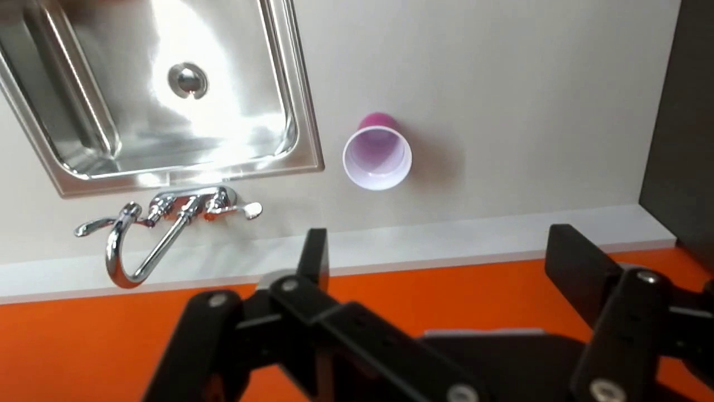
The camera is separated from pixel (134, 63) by seventy-one centimetres.
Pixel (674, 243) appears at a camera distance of sixty-two centimetres.
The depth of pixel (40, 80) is sixty-eight centimetres.
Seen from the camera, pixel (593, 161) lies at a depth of sixty-six centimetres.
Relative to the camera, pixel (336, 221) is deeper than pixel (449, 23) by sixteen centimetres.
